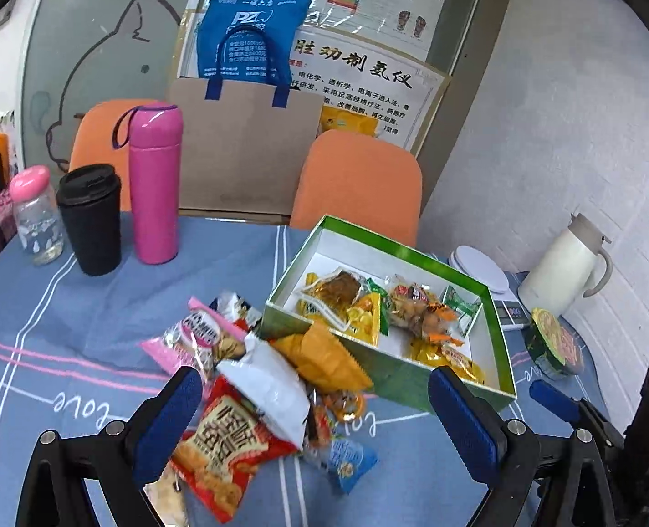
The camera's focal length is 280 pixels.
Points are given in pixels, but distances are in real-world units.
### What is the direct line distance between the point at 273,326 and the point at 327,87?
approx. 90.0 cm

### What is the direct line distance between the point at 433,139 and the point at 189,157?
approx. 89.2 cm

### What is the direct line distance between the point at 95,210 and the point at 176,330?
approx. 17.0 cm

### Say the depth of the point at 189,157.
approx. 66.0 cm

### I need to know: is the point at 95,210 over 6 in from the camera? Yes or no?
yes

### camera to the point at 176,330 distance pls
approx. 20.7 cm

